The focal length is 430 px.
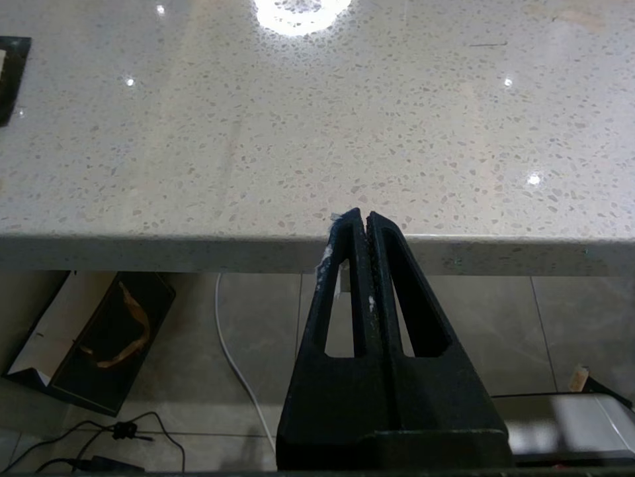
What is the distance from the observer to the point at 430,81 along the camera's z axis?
26.3cm

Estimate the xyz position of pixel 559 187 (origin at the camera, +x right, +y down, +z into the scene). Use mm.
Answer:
(125, -26, 218)

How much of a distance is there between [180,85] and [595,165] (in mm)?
246

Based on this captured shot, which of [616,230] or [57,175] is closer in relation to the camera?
[616,230]

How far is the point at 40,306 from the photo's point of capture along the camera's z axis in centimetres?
87.5

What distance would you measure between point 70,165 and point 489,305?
3.405ft

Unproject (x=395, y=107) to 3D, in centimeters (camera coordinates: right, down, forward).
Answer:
(4.6, -7.7, 25.2)

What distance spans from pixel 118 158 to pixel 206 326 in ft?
3.012

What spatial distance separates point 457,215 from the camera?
21.2cm

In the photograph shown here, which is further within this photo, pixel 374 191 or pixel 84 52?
pixel 84 52

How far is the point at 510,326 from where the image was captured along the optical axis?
1.043 meters

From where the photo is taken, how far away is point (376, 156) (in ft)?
0.765

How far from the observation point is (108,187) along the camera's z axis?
0.756ft

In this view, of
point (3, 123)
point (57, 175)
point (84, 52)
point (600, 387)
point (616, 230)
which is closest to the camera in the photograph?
point (616, 230)

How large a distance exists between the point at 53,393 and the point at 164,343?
287mm

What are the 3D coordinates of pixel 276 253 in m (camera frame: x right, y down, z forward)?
(-0.021, 0.007, 0.220)

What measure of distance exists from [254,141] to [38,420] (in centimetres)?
97.9

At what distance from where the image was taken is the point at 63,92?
0.273m

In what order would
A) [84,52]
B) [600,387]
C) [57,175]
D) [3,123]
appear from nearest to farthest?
[57,175], [3,123], [84,52], [600,387]

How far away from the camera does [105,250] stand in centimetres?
22.4

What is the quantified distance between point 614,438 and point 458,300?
1.502 feet

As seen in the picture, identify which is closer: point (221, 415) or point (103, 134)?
point (103, 134)

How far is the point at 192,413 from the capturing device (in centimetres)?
99.2
